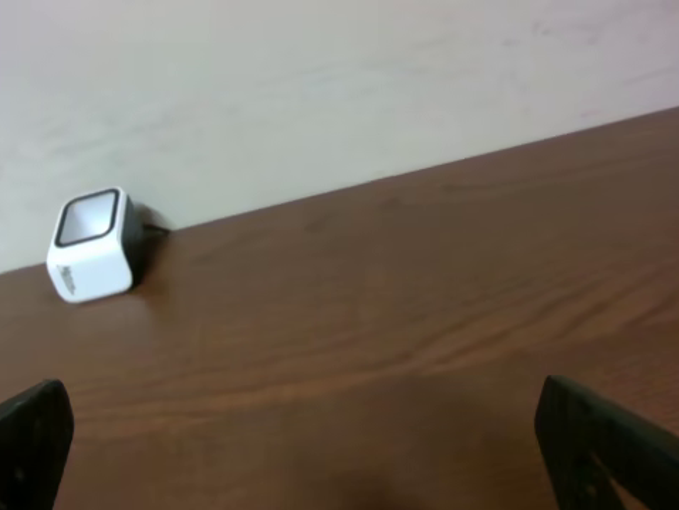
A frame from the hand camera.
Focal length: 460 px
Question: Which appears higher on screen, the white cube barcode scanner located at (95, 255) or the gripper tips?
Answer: the white cube barcode scanner located at (95, 255)

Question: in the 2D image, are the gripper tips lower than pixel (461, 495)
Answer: nope

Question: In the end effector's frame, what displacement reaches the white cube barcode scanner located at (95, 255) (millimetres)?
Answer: left by 214, down by 129, forward by 362

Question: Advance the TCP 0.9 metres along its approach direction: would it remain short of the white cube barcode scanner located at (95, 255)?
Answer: nope

